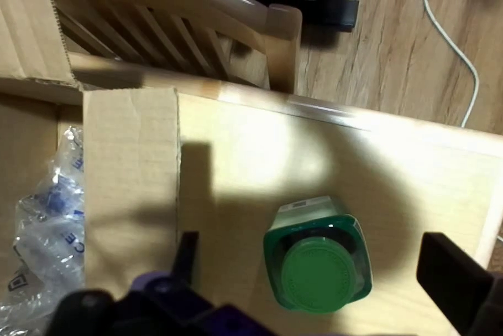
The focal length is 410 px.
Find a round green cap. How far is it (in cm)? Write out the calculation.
Location: (319, 274)
Edge pixels: (318, 237), (318, 313)
Apparent size = 313 - 237 = 76 px
Physical size ≈ 5.8 cm
Distance = focal length · physical size / apparent size = 410 · 5.8 / 76 = 31.3 cm
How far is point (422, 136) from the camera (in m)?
0.475
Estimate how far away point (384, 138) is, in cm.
48.1
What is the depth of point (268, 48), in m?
0.421
